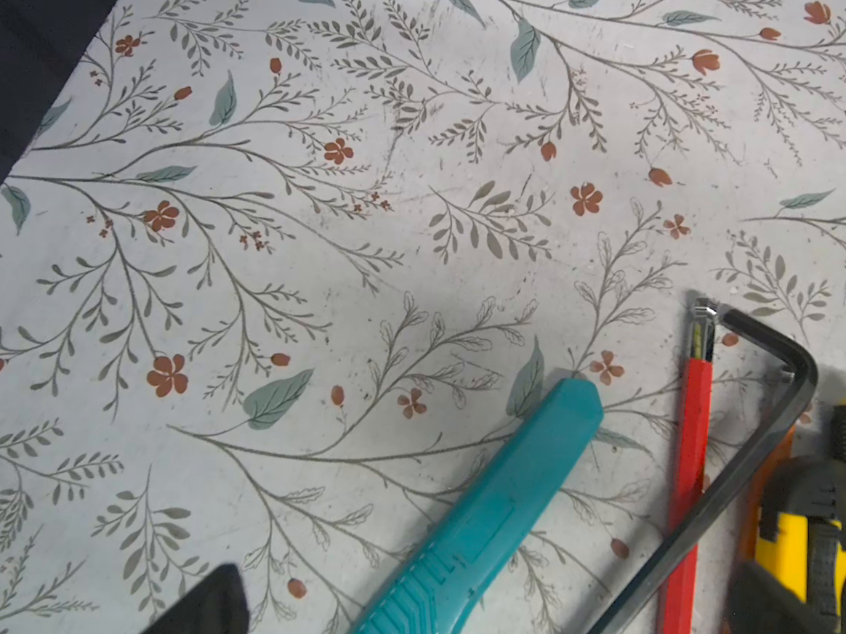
If the arm jogs its gripper a bit to the right in the camera image, does that move it toward or away from the yellow-black knife at x=806, y=539?
toward
Using top-left origin pixel coordinates, which of the black hex key at x=768, y=420 or the yellow-black knife at x=806, y=539 has the minimum vertical coordinate?
the black hex key
